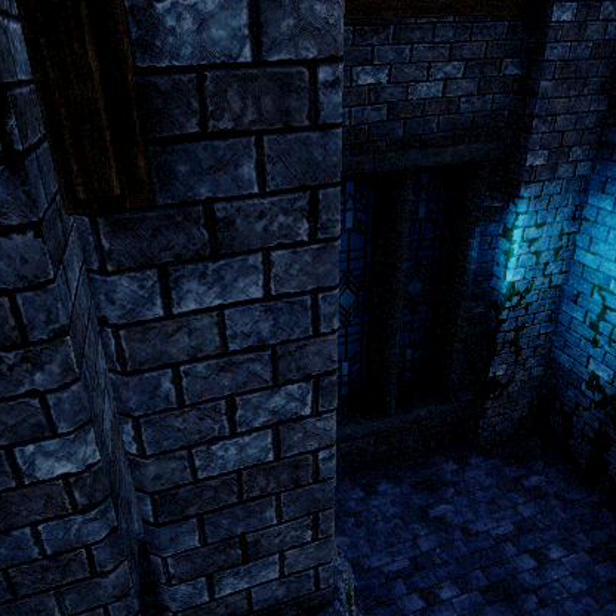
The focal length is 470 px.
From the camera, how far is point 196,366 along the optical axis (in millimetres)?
1653

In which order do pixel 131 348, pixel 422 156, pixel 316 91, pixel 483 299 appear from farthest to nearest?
pixel 483 299
pixel 422 156
pixel 131 348
pixel 316 91

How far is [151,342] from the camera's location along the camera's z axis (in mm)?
1550

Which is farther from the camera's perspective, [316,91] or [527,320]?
[527,320]

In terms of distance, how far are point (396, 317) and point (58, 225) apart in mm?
4994

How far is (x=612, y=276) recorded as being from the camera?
6.07 meters

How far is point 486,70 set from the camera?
16.6 feet

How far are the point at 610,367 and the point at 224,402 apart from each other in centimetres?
622

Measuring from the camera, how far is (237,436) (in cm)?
186

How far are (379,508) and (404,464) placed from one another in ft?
2.94

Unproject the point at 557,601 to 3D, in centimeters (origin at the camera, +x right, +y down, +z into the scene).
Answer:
(272, 320, 577)

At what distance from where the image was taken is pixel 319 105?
1369 millimetres

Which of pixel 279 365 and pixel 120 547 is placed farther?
pixel 120 547

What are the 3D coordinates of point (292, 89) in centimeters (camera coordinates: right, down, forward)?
(-5, -64, 132)

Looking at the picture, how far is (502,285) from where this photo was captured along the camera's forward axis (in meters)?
6.32

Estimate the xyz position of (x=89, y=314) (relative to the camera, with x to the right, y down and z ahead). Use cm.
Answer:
(-92, 2, 195)

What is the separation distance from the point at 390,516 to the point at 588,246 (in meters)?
4.35

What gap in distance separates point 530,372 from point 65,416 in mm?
6941

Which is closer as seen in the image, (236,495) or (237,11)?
(237,11)

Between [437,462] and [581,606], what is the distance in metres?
2.22

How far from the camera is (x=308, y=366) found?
1.82 meters

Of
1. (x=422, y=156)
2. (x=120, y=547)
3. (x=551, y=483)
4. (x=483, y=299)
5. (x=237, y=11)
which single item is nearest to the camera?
(x=237, y=11)

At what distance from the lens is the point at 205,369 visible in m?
1.67
